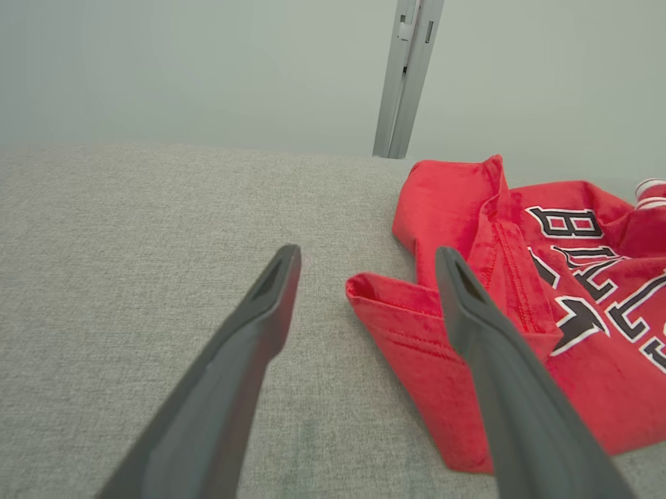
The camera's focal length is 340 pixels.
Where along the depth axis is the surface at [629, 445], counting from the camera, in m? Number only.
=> 0.153
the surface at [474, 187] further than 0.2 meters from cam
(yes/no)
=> yes
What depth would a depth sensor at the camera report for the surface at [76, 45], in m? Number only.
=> 0.566
